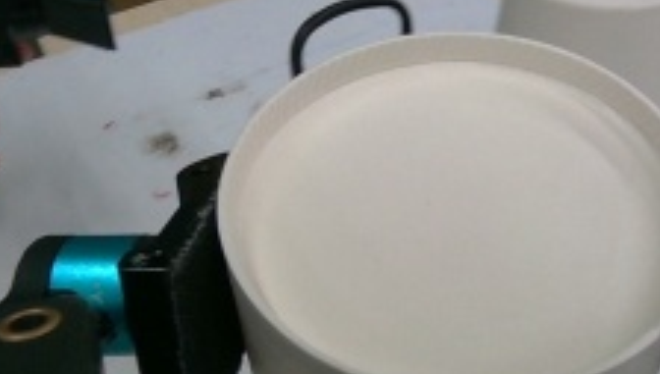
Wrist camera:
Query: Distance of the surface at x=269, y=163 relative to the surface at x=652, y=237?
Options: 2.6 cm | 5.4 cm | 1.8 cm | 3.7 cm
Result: 5.4 cm
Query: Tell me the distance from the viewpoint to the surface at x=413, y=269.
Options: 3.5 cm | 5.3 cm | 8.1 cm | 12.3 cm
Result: 8.1 cm
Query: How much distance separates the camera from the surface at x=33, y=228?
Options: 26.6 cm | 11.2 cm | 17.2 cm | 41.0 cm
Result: 41.0 cm
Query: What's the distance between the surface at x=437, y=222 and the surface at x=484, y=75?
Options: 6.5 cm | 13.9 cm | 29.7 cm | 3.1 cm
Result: 3.1 cm
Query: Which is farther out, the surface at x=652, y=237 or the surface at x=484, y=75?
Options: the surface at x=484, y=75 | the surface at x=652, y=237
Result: the surface at x=484, y=75
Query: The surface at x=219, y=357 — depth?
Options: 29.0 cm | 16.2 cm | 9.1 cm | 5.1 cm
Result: 9.1 cm
